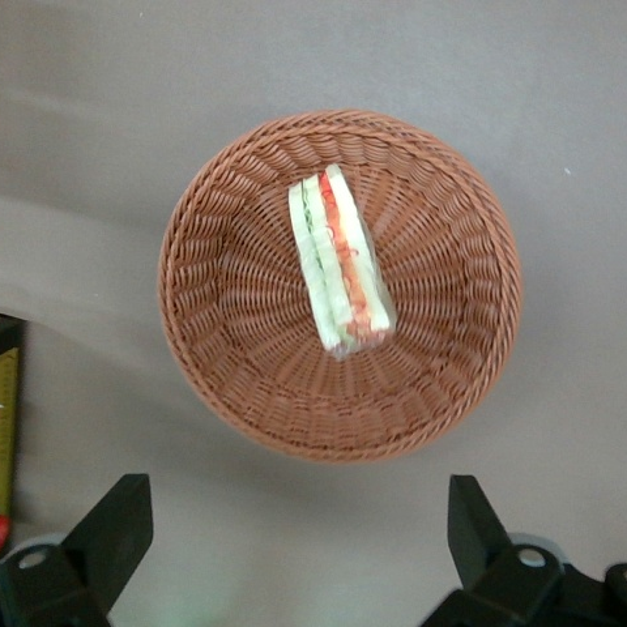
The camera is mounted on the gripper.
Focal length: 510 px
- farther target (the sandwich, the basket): the basket
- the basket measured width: 289 mm
